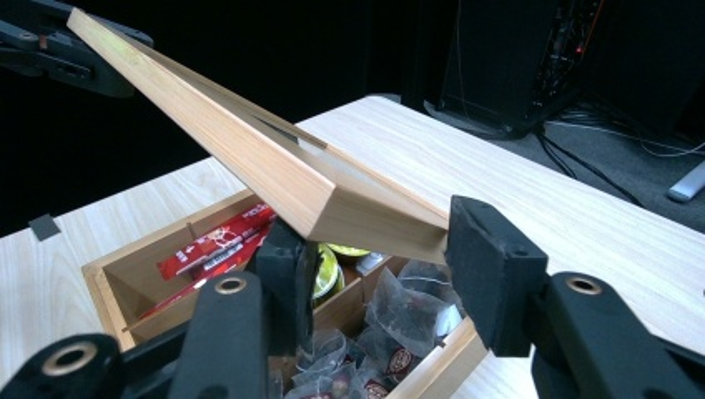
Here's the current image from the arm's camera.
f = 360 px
Input: Who is nearer to the camera, pixel (27, 280) or pixel (429, 19)?
Output: pixel (27, 280)
Input: How much deeper does pixel (556, 137) sit in the image than pixel (680, 72) (m)? Just the number.
Output: 0.42
Input: From this vantage point, how far off is pixel (155, 197) (m)? Just the number.
Output: 0.45
Input: Tell me the distance from the camera to pixel (459, 110). (Unit: m) Just the number.
Output: 1.84
Input: Say the depth of pixel (62, 291). (Unit: m) Just the number.
Output: 0.34
